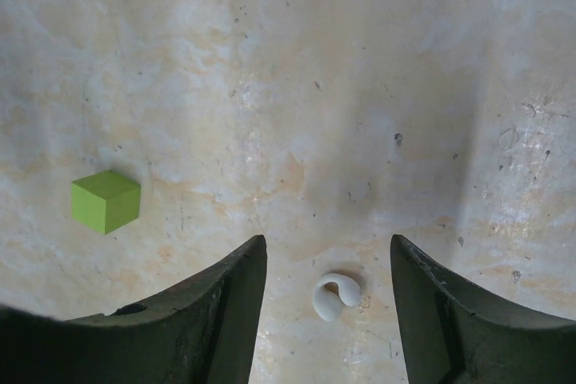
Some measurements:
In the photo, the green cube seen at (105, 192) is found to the left of the gripper.
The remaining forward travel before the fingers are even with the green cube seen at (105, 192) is 0.047 metres.
